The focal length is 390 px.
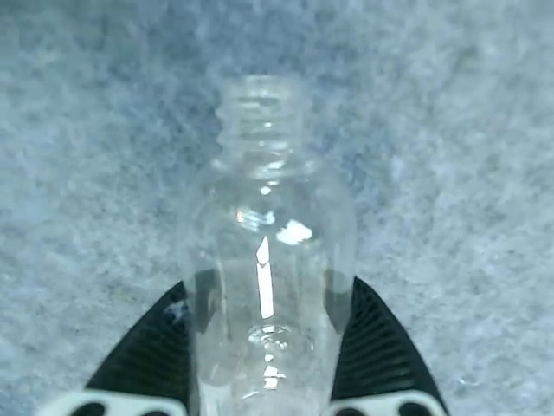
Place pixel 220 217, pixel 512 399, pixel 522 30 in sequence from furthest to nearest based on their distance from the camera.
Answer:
pixel 512 399, pixel 220 217, pixel 522 30

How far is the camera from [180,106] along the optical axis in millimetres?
100

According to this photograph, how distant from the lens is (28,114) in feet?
0.346

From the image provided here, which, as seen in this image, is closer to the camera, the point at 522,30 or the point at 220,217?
the point at 522,30

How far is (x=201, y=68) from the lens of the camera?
9.5cm

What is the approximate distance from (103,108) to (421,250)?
0.314 ft

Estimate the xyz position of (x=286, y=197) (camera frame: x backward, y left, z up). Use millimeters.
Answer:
(-102, 0, 3)

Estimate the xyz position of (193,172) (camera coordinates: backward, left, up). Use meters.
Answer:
(-0.107, 0.026, 0.010)

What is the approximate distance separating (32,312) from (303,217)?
0.109 meters

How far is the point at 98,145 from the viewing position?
108 millimetres

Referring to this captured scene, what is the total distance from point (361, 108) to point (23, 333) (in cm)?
14.7

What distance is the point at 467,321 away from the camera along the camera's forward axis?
0.404ft

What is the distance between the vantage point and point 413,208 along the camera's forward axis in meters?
0.107

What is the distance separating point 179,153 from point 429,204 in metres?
0.069

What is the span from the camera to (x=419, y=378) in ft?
0.268

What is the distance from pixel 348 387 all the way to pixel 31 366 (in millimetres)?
139

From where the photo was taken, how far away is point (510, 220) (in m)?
0.106

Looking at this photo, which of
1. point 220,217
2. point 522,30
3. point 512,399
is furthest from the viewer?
point 512,399

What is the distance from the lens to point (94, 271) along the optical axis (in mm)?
129

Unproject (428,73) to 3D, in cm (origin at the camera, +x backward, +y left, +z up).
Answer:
(-9.1, -3.3, 3.1)

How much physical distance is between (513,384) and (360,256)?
7.6cm

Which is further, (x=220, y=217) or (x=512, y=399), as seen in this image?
(x=512, y=399)

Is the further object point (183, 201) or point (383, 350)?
point (183, 201)
